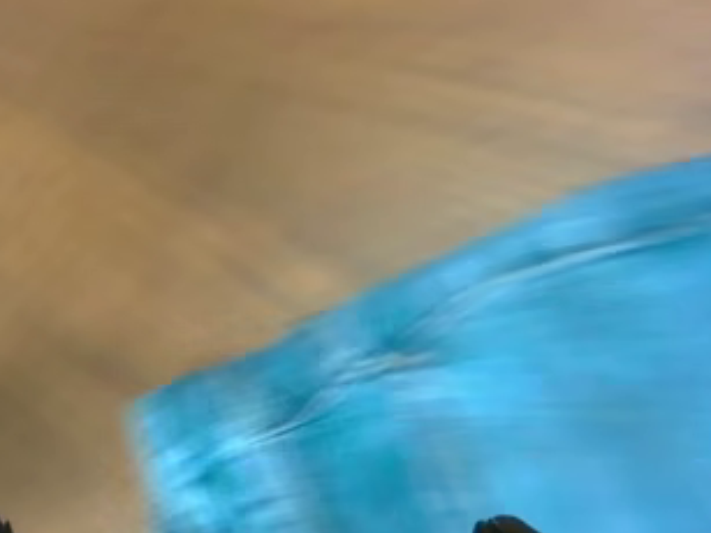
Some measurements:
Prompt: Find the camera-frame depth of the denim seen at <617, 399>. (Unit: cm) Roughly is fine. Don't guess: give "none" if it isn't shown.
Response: 23 cm

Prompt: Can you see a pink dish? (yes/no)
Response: no

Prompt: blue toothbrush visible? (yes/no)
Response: no

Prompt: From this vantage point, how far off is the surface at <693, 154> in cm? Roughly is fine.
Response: 29 cm

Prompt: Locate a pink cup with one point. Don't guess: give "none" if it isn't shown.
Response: none

